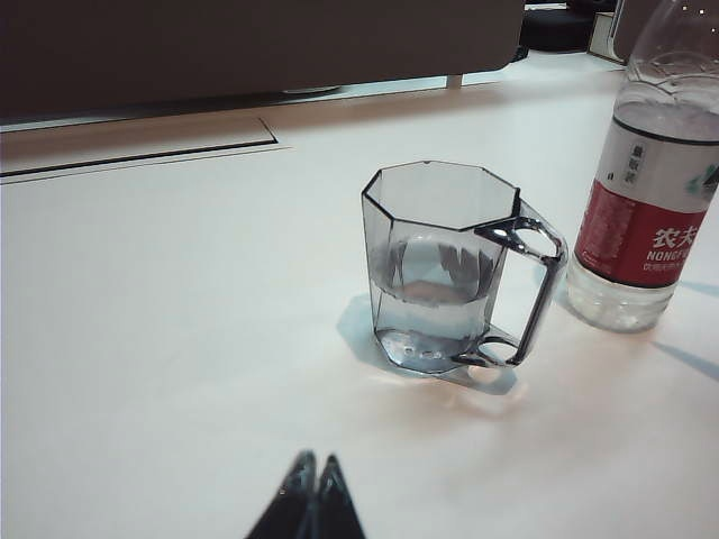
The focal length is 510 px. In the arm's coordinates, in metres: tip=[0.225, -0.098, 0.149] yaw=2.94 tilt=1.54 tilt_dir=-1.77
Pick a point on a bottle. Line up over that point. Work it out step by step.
Bottle: at (657, 173)
Going straight down, the gripper lands: below the image
Gap right in the image: about 0.161 m
Gap up in the image: about 0.201 m
Image right, in the arm's axes = (cos(yaw), sin(yaw)) = (cos(2.94), sin(2.94)) = (-0.980, 0.200)
Image up, in the arm's axes = (-sin(yaw), cos(yaw)) = (-0.200, -0.980)
Move = gap right * image right + gap up * image up = 0.161 * (-0.980, 0.200) + 0.201 * (-0.200, -0.980) = (-0.198, -0.165) m
New position = tip + move = (0.225, -0.098) + (-0.198, -0.165) = (0.027, -0.263) m
Length of the move = sqrt((-0.198)^2 + (-0.165)^2) = 0.258 m
Already lined up (within 0.02 m)? 0.258 >= 0.02, so no
